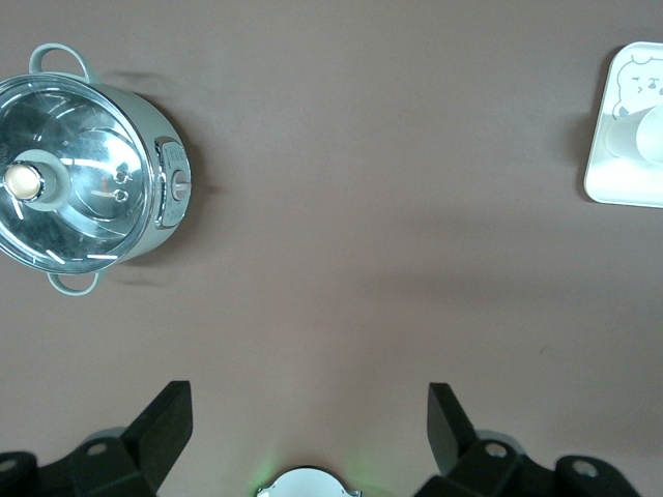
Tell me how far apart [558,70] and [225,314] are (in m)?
0.624

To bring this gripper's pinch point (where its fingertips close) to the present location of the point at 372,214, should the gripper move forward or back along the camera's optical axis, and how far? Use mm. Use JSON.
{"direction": "forward", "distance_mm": 456}

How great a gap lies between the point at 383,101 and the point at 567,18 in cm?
27.3

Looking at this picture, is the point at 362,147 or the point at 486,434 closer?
the point at 362,147

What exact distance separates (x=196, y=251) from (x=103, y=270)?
0.153 meters

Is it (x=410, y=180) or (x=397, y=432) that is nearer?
(x=410, y=180)

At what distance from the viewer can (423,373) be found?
0.677 meters

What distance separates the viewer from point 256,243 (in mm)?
636

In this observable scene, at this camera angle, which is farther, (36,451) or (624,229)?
(36,451)

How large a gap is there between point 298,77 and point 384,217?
0.794 feet

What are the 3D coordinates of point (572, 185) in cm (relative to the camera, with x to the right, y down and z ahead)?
(35.8, -10.1, 60.1)

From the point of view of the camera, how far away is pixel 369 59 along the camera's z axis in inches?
22.44

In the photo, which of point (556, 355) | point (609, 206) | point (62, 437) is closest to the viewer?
point (609, 206)

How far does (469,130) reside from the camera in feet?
1.929

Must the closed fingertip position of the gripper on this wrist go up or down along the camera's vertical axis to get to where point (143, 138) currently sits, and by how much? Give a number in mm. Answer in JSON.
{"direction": "up", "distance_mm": 200}

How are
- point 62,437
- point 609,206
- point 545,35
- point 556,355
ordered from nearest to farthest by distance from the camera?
point 545,35, point 609,206, point 556,355, point 62,437

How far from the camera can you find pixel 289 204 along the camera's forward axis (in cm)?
62.0

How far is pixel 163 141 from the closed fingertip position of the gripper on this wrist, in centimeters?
45.8

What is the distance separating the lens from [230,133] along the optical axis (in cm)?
59.9

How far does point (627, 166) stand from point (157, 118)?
67.3 cm

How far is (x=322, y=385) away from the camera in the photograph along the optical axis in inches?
27.08

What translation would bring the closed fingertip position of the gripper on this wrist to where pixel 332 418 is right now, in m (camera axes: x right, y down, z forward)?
(0.005, 0.229, 0.537)

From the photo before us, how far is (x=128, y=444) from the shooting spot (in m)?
0.114

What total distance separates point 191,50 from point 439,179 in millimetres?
409

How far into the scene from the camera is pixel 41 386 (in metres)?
0.705

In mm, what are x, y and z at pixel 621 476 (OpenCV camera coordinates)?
(68, 53, 94)

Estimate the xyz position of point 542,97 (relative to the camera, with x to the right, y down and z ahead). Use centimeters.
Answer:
(29.9, -22.4, 57.4)
